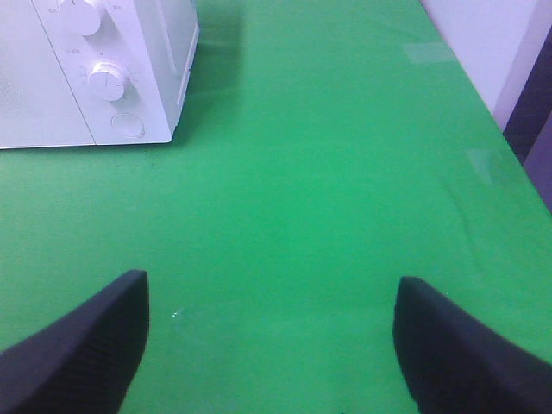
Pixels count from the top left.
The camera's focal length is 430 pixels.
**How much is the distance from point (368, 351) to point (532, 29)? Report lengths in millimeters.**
398 millimeters

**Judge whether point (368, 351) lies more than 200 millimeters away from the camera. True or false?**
true

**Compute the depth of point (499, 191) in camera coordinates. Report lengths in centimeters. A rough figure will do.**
47 centimeters

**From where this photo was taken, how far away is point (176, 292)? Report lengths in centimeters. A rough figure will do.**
41 centimeters

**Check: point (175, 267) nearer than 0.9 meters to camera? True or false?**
true

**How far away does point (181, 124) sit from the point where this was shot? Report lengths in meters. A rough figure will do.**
0.56 meters

